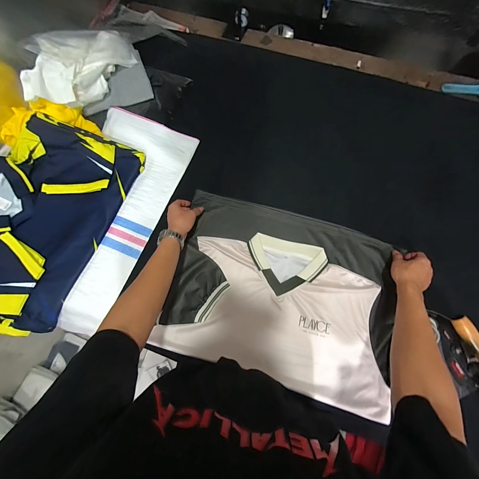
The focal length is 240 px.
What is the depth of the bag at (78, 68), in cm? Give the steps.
Endpoints: (23, 46), (134, 50)
Real size ≈ 33.5 cm
Size in the image = √((134 − 23)² + (50 − 46)²) = 111 px
Distance = focal length × real size ÷ size in the image = 240 × 33.5 ÷ 111 = 72.4 cm
